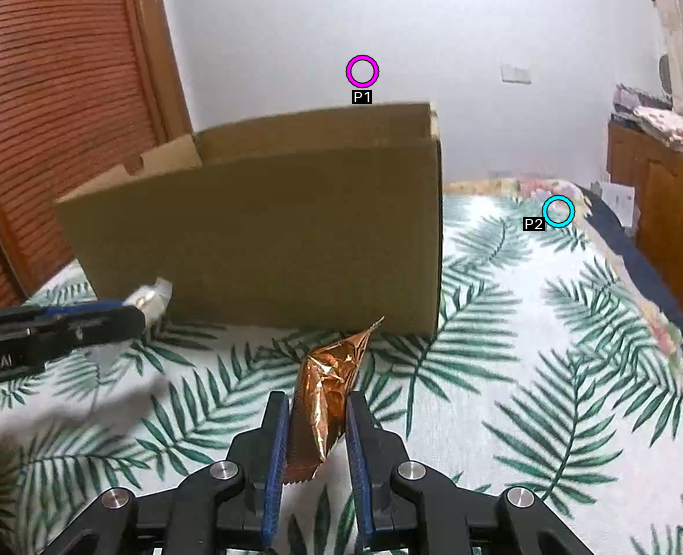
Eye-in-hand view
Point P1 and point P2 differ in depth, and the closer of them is point P2.
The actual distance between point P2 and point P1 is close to 1747 mm.
